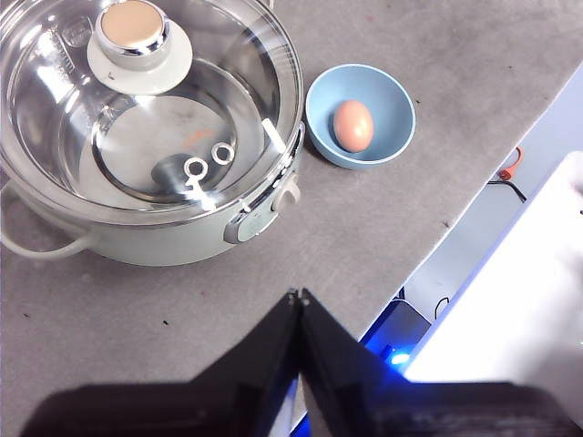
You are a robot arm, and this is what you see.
If the lid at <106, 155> were shoved to the left across the picture, would it head toward the edge or the middle?
the edge
From the camera's view, which side of the egg at <352, 118> should you push, right or left, to slide it toward the lid?
right
